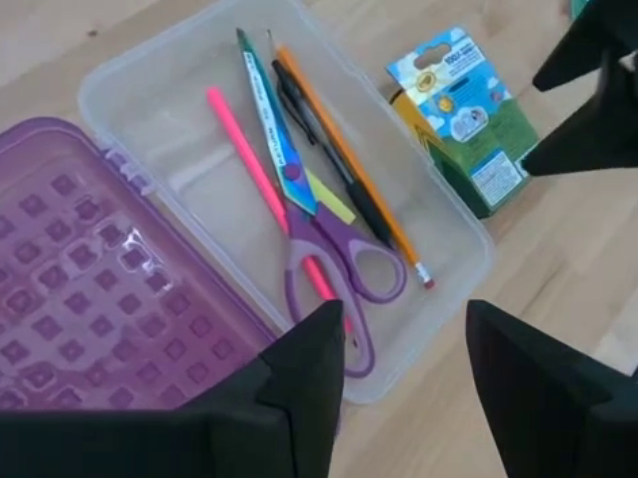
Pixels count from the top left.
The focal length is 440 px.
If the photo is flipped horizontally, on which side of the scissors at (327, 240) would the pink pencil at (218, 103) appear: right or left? Right
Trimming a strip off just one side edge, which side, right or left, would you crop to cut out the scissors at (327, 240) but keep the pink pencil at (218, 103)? Right
